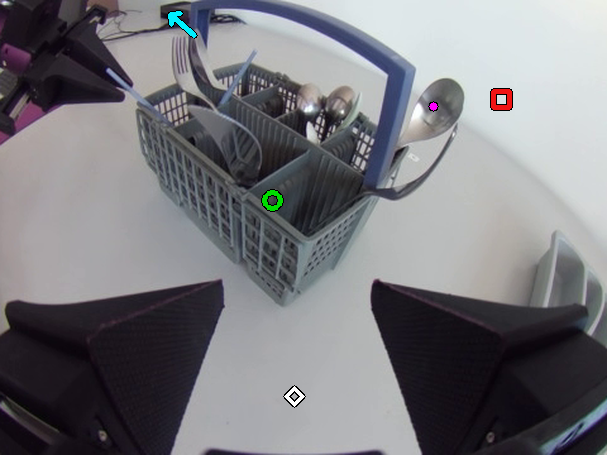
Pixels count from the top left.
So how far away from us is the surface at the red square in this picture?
Roughly 48.3 cm from the viewpoint.
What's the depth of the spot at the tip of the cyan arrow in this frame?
Roughly 78.3 cm from the viewpoint.
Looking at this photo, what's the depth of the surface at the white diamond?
It's roughly 21.1 cm from the lens.
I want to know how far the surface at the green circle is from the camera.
That's 20.5 cm.
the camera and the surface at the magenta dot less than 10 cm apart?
No.
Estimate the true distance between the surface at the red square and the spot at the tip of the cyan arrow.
Best guess: 113.0 cm.
